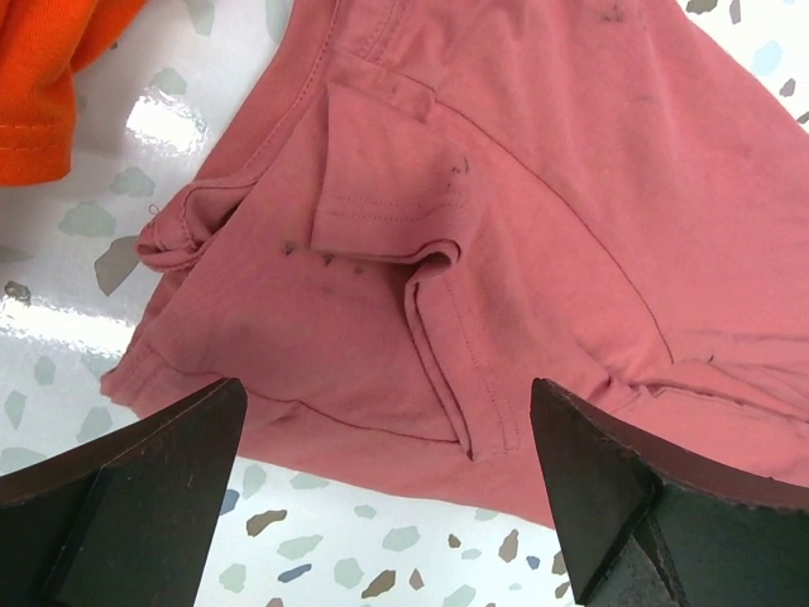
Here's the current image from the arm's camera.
Suppose another picture is butted against this photo's right edge. Is the orange t-shirt @ (52, 38) nearer that shared border than the opposite edge?

no

Should a rope on the orange t-shirt @ (52, 38) be pulled leftwards to centre it in the frame?

no

